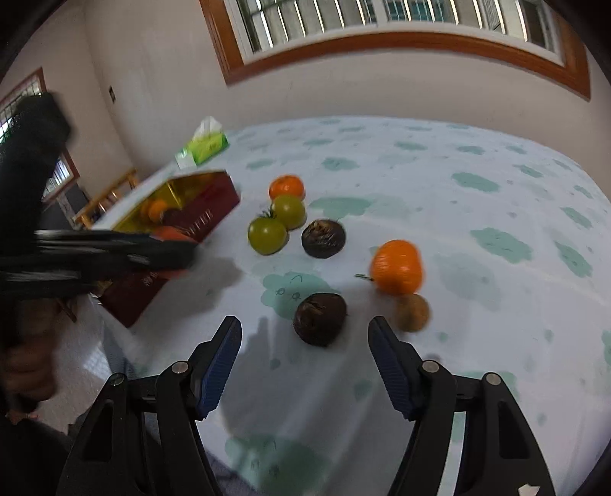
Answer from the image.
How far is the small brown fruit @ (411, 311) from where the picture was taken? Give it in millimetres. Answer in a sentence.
The small brown fruit @ (411, 311) appears at a camera distance of 128 mm.
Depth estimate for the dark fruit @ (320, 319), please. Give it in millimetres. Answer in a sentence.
The z-distance from the camera to the dark fruit @ (320, 319) is 140 mm.
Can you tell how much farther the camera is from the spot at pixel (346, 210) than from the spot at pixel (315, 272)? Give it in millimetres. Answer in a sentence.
With the spot at pixel (315, 272) set to zero depth, the spot at pixel (346, 210) sits at 52 mm.
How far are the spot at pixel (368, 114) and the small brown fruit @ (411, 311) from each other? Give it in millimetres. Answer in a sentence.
The 3D distance between the spot at pixel (368, 114) and the small brown fruit @ (411, 311) comes to 807 mm.
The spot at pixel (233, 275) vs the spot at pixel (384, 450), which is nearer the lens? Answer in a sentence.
Comparing the spot at pixel (233, 275) and the spot at pixel (384, 450), the smaller distance from the camera belongs to the spot at pixel (384, 450).
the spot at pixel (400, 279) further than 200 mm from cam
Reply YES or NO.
NO
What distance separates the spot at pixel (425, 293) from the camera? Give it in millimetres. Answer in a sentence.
The spot at pixel (425, 293) appears at a camera distance of 155 mm.
